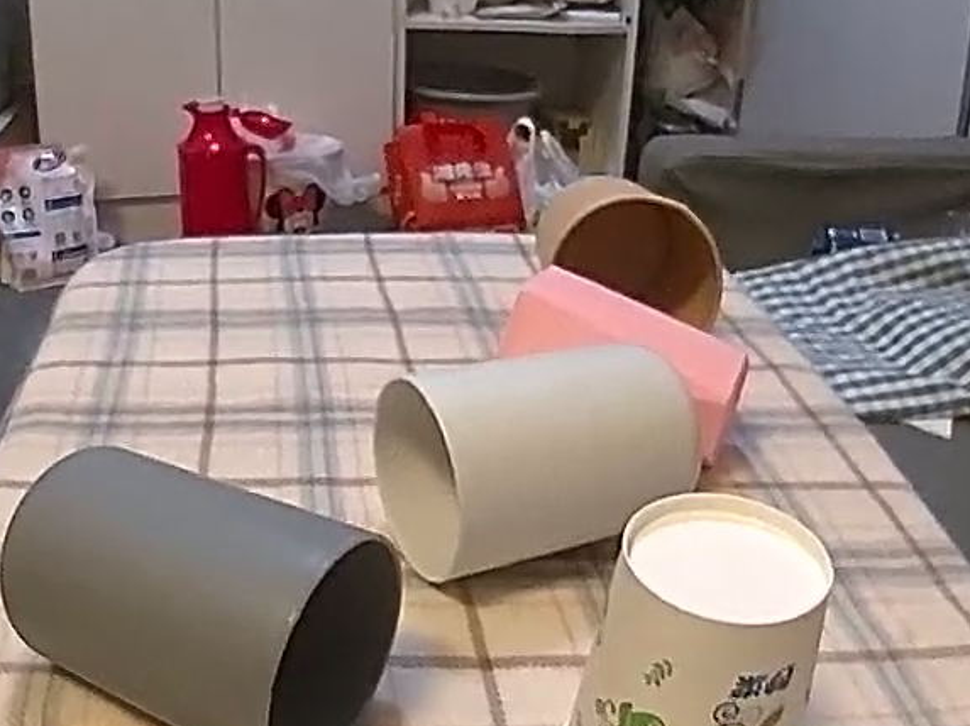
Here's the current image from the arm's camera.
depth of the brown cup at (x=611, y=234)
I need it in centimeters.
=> ~51.0 cm
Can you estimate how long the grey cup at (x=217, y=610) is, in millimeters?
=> ~120 mm
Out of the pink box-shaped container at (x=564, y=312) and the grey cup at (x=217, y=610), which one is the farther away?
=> The pink box-shaped container
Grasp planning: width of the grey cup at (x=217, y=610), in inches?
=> ~2.6 in
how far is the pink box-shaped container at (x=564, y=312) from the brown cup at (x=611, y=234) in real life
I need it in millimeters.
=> ~120 mm
